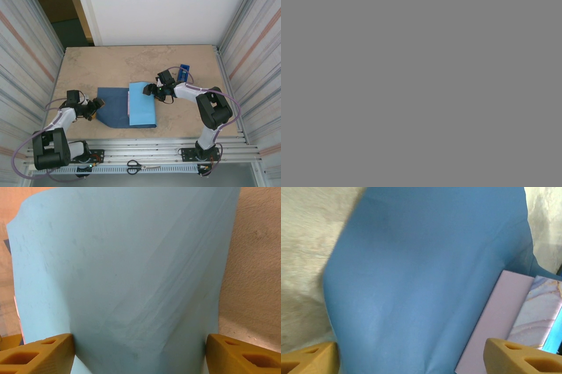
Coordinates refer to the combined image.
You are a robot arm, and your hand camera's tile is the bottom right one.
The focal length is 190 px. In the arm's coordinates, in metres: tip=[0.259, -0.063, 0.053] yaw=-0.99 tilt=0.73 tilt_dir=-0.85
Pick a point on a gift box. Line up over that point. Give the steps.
Gift box: pixel (541, 310)
Where the gripper would land: (369, 315)
Offset right in the picture ≈ 0.168 m
Offset up in the picture ≈ -0.032 m (measured parallel to the ground, though from here the point appears above the landing spot)
Picture right, in the arm's axes = (cos(yaw), sin(yaw)) = (cos(-0.99), sin(-0.99)) = (0.549, -0.836)
Picture up, in the arm's axes = (-sin(yaw), cos(yaw)) = (0.836, 0.549)
Move = offset right · picture right + offset up · picture up = 0.168 · (0.549, -0.836) + (-0.032) · (0.836, 0.549) = (0.065, -0.158) m
New position = tip + move = (0.259, -0.063) + (0.065, -0.158) = (0.324, -0.221) m
Length of the move = √(0.065² + (-0.158)²) = 0.171 m
Lined up before the move (within 0.02 m)? 0.171 ≥ 0.02, so no
